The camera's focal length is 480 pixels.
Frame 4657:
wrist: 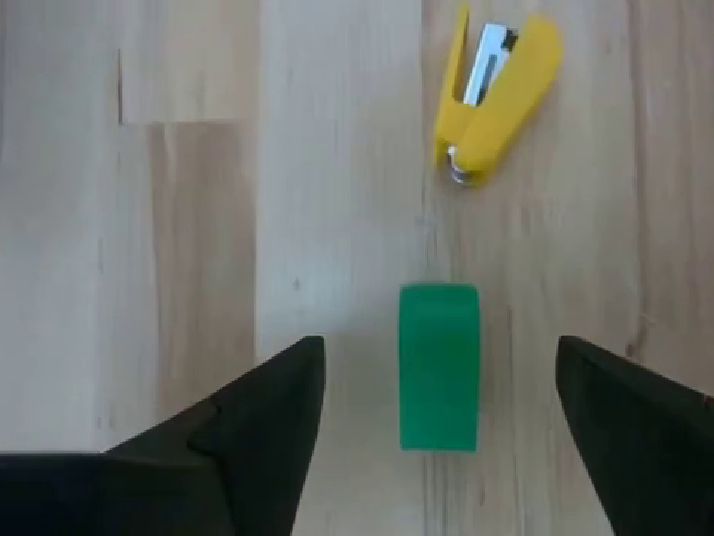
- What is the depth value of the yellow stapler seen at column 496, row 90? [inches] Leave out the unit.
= 4.2
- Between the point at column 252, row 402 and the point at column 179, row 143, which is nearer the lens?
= point at column 252, row 402
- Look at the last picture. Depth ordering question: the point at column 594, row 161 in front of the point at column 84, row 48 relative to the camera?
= Yes.
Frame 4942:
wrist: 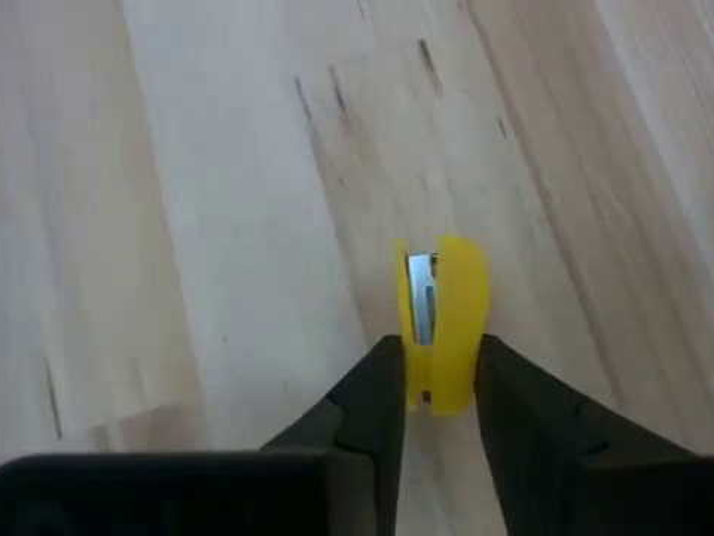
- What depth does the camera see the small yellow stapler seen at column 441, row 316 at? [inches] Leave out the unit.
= 4.0
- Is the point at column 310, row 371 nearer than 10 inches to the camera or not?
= Yes.
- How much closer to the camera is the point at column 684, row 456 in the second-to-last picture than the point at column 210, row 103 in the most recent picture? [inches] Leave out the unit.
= 3.1
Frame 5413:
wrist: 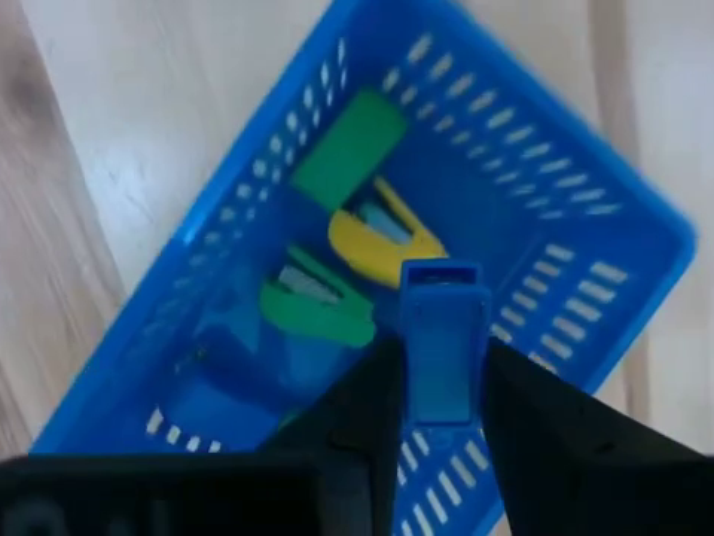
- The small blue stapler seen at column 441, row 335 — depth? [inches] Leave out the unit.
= 3.6
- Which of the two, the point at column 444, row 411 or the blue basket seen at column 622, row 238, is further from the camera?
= blue basket seen at column 622, row 238
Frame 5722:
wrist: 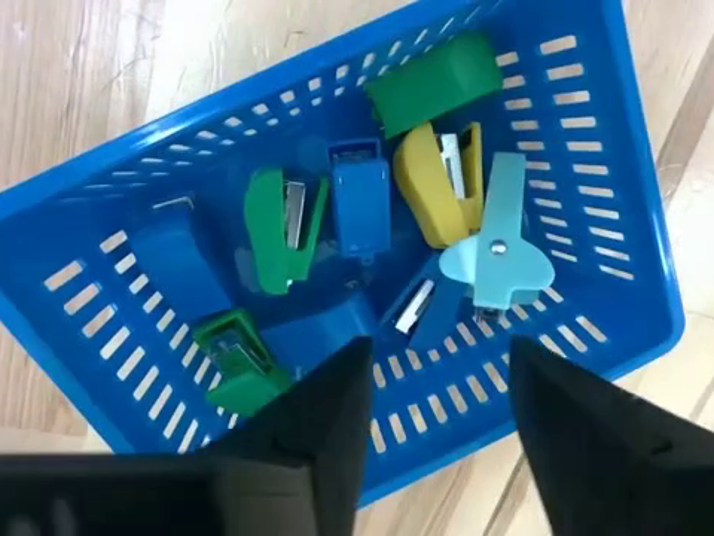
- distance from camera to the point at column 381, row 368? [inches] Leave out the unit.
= 6.8
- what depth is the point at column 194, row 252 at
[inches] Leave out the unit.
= 5.6
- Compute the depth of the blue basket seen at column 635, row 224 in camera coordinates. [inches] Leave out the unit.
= 4.9
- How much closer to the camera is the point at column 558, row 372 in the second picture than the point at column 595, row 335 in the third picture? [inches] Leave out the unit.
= 0.8
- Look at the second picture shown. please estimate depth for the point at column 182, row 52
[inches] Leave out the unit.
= 5.7
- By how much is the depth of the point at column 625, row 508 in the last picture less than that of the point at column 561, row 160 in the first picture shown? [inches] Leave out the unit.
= 2.4
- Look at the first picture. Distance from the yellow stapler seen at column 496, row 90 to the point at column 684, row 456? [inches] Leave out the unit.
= 3.2
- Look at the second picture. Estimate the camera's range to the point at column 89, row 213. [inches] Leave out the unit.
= 5.5
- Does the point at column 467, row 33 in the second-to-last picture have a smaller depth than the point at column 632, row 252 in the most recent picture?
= Yes.
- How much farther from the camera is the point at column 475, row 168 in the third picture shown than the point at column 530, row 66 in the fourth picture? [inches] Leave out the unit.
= 1.2
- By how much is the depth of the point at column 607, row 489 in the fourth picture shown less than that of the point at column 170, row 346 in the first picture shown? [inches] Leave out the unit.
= 2.7
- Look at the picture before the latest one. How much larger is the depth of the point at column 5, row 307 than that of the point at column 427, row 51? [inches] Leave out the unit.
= 1.7
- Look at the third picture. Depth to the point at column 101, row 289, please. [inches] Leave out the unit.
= 6.4
